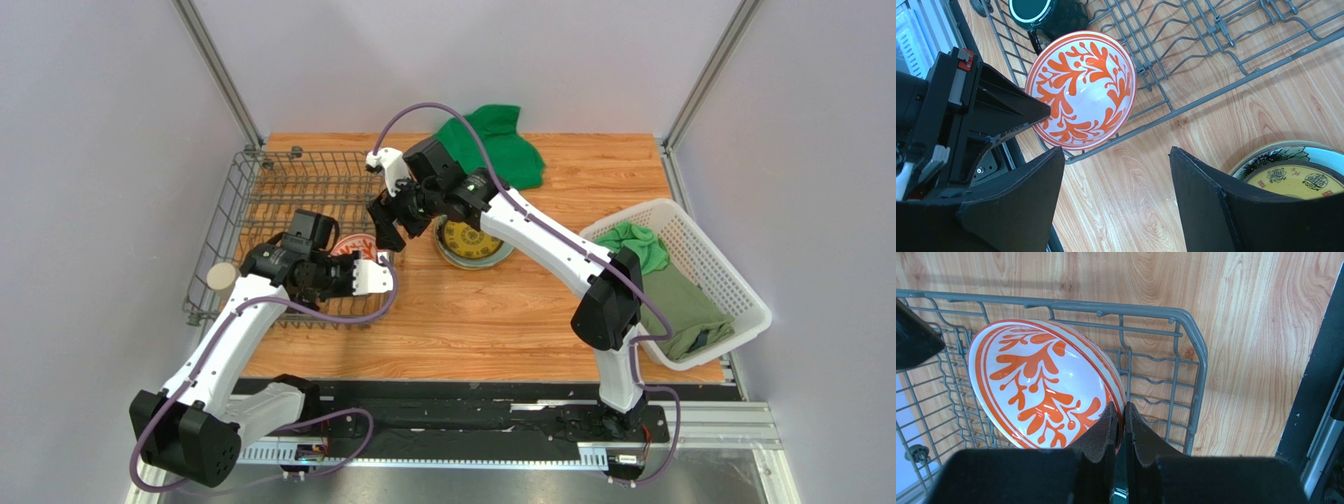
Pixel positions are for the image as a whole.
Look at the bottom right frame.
<question>Depth estimate for the spot at (1268, 272), please. In centimeters, please.</question>
<answer>21.2 centimetres</answer>
<question>Which is closer: the spot at (912, 292), the red-and-white bowl at (1038, 383)?</question>
<answer>the red-and-white bowl at (1038, 383)</answer>
<question>In this picture, how far from the camera is the spot at (1126, 268) in centimeters?</question>
<answer>25.2 centimetres</answer>
